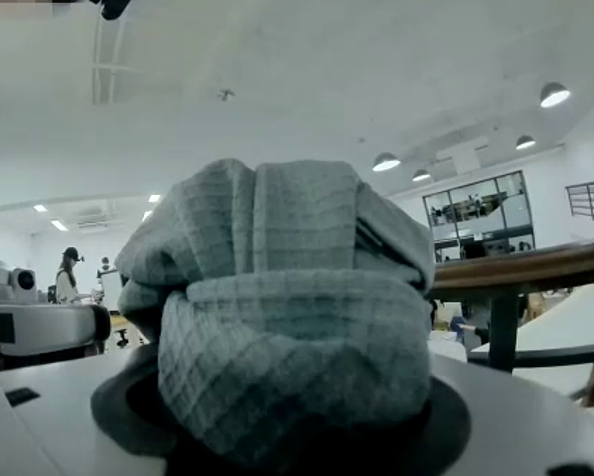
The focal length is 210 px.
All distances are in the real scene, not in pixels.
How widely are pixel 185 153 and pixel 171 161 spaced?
0.789 feet

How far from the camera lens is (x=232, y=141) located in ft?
10.081

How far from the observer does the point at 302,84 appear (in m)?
2.743

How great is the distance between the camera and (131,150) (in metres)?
2.124

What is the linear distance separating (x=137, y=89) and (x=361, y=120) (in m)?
3.891

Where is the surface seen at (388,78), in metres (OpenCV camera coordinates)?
(1.515, -2.536, 2.798)

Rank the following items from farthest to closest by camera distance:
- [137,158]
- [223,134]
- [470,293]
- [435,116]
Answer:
[435,116], [223,134], [137,158], [470,293]

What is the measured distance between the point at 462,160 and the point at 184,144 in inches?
237.98

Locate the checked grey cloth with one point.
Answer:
[289, 332]

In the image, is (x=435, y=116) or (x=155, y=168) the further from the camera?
(x=435, y=116)

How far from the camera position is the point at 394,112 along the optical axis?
3689 millimetres

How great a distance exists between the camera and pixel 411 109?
3629 mm

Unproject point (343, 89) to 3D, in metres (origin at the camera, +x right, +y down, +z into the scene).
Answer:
(0.786, -2.379, 2.979)

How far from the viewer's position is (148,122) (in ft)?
7.205

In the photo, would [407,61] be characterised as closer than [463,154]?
Yes

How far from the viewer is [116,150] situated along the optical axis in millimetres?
1981

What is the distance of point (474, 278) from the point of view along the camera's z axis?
364mm

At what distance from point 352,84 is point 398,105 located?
1236mm
